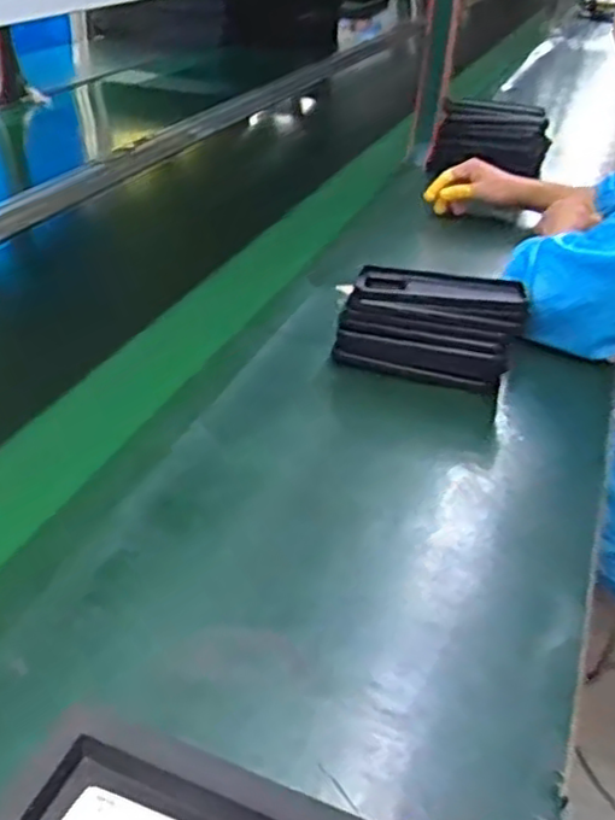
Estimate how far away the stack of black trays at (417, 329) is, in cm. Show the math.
Endpoints: (342, 307), (521, 337)
True size ≈ 19.2 cm
Apparent size = √((521 - 342)² + (337 - 307)²) = 181 px
Focal length ≈ 810 px
Distance = focal length · true size / apparent size = 810 · 19.2 / 181 = 85.9 cm
